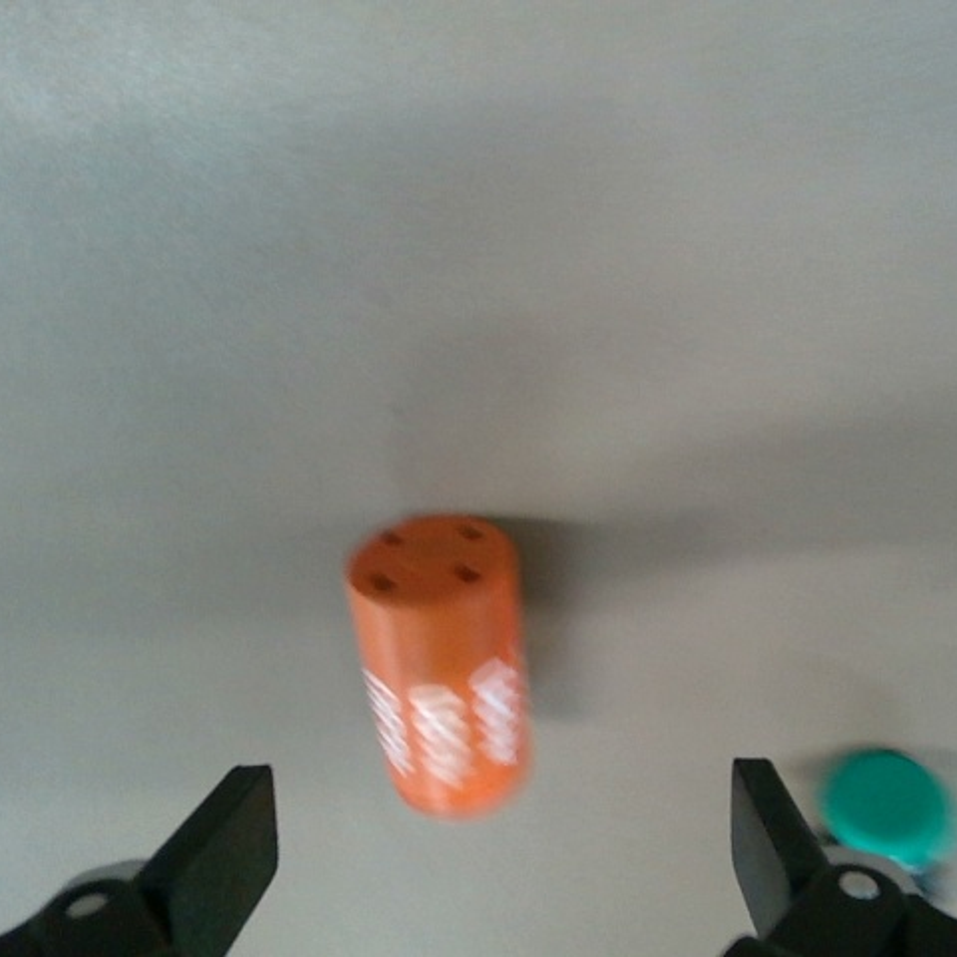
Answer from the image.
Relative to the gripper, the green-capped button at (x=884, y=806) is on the right.
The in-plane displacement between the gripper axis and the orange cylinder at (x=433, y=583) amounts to 2.2 centimetres left and 3.4 centimetres up.
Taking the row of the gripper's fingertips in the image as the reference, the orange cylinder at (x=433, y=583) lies above it.
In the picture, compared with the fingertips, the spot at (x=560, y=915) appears lower.
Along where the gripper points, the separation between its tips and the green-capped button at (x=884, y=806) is 7.2 centimetres.
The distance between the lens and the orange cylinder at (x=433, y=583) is 20.2 centimetres.
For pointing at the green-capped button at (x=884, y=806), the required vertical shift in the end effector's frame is down.
